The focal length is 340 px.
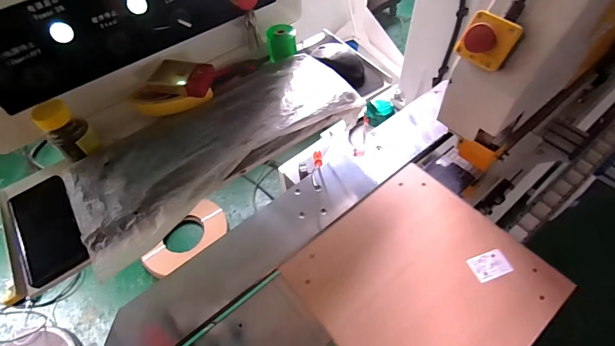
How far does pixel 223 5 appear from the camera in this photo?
1.967 feet

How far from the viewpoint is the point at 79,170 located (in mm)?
515

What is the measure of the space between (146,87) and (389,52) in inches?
51.54

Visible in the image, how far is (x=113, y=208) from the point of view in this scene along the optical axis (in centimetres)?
45.7

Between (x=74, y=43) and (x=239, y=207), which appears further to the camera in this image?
(x=239, y=207)

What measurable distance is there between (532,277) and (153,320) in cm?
61.1

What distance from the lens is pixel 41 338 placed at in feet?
4.381

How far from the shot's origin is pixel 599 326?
134.9 cm

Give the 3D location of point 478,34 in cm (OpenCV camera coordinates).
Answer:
(24.2, -19.5, 48.1)

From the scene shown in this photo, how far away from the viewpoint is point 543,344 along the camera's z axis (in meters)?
1.529

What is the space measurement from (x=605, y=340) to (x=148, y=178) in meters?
1.766

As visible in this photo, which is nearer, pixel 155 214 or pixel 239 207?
pixel 155 214

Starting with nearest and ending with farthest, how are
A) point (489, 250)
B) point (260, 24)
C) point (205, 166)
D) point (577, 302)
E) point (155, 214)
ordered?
point (155, 214)
point (205, 166)
point (489, 250)
point (260, 24)
point (577, 302)

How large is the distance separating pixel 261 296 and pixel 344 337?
92.7 cm

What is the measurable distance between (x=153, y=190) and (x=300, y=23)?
50.81 inches

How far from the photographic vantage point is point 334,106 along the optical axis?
543 mm

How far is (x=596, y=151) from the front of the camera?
0.702 m

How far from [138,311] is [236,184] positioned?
3.958 ft

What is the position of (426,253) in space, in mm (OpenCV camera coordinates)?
(201, 135, 572)

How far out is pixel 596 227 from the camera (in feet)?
4.087

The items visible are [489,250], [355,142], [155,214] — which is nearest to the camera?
[155,214]

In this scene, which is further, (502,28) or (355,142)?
(355,142)

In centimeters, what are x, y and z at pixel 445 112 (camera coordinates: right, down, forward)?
(26.0, -11.5, 64.3)
